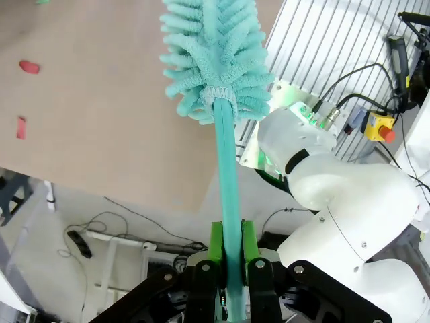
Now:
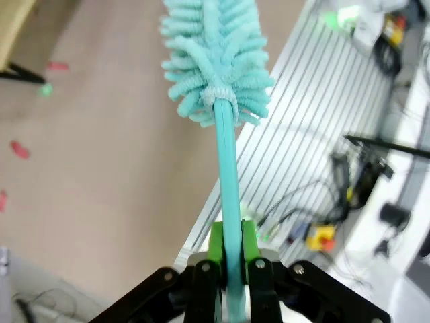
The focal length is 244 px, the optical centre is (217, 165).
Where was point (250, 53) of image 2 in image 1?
moved
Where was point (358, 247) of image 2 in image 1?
[418, 142]
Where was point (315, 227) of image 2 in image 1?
[374, 117]
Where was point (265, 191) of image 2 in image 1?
[318, 73]
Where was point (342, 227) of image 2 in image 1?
[402, 120]
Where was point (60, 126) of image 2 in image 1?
[70, 24]
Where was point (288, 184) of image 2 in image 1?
[343, 65]
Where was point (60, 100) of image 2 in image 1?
out of view
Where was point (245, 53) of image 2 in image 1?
moved
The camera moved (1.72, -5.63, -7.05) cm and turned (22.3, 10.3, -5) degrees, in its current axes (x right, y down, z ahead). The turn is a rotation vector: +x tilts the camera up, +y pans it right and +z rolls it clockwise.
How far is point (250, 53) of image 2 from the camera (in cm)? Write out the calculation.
Match in image 1: it moved, so can't triangulate
Depth ≈ 13.2 cm
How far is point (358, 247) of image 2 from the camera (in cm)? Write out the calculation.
Match in image 1: (418, 142)
Lens distortion: too large to triangulate
Depth ≈ 69.4 cm
